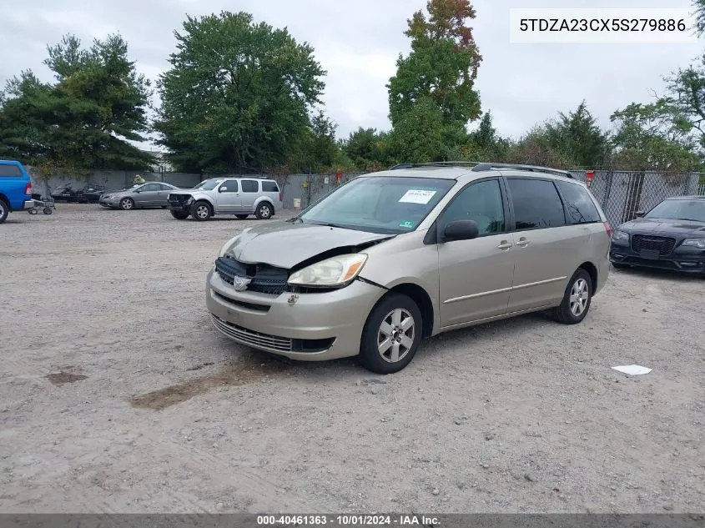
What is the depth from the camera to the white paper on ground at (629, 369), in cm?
539.8
